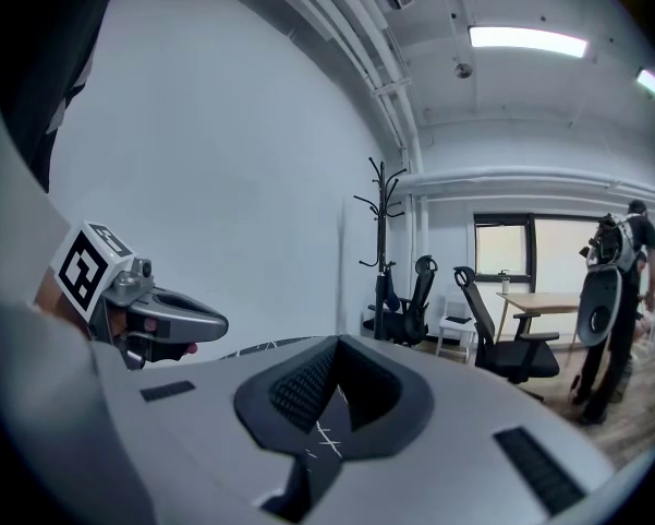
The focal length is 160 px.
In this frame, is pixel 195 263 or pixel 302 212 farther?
pixel 302 212

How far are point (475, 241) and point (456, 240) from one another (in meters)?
0.29

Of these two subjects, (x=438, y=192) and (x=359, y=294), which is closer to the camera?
(x=359, y=294)

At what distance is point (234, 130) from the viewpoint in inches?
21.68

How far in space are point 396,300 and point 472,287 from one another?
656mm

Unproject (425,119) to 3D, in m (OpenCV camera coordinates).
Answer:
(1.420, -2.116, 1.667)

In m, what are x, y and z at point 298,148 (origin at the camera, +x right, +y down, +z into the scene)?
(-0.185, -0.671, 0.846)

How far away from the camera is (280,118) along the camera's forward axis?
0.72 meters

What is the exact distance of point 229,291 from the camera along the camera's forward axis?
604mm

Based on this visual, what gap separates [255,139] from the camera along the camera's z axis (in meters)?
0.64

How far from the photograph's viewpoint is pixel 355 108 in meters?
1.41

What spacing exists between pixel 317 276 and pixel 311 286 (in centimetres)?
8.2

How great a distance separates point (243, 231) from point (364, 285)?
48.56 inches

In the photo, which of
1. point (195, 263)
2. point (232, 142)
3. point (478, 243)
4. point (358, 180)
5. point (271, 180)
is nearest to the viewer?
point (195, 263)

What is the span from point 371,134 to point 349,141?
0.74 metres

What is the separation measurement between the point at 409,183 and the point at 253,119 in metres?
1.71

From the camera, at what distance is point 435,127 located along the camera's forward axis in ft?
5.39

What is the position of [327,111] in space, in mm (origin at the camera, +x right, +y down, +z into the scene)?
(-22, -1218, 1032)

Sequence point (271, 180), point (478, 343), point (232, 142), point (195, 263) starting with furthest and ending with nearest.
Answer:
point (478, 343), point (271, 180), point (232, 142), point (195, 263)

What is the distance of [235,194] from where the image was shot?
60.6 cm

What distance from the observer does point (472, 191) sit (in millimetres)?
1534

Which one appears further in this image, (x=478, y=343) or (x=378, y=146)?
(x=378, y=146)

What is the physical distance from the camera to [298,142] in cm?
84.0
